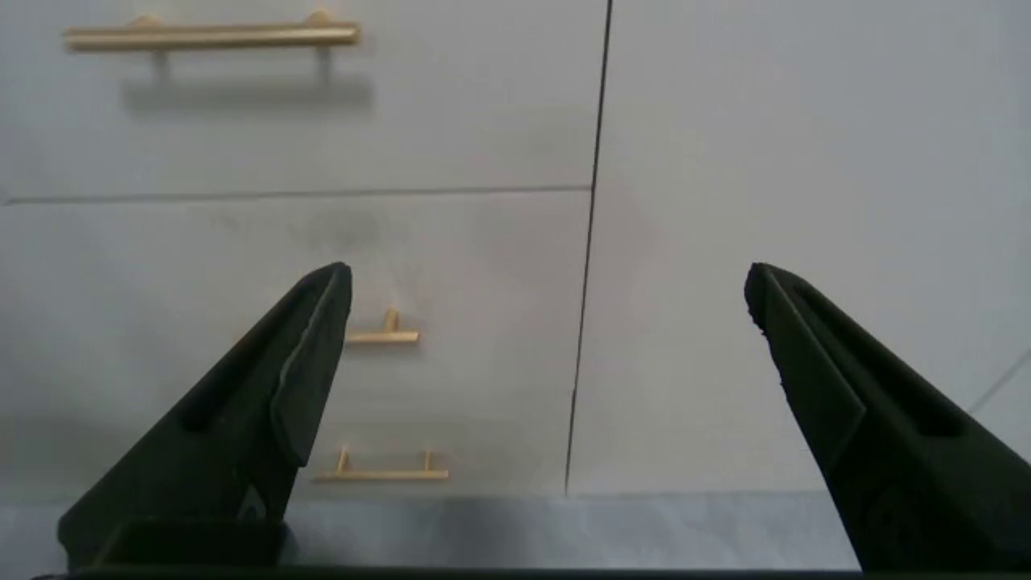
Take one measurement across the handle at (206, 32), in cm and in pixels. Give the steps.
Actual span ~ 14.3 cm
Endpoints: (63, 36), (359, 28)
Span in pixels = sqrt((359 - 63)**2 + (36 - 28)**2) = 296 px
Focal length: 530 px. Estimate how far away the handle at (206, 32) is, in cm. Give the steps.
Depth = focal length * actual span / span in pixels = 530 * 14.3 / 296 = 25.6 cm
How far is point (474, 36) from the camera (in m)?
0.29
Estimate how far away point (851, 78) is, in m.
0.31
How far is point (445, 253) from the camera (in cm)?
39.5
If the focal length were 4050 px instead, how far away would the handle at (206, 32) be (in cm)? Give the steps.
Depth = focal length * actual span / span in pixels = 4050 * 14.3 / 296 = 195.7 cm
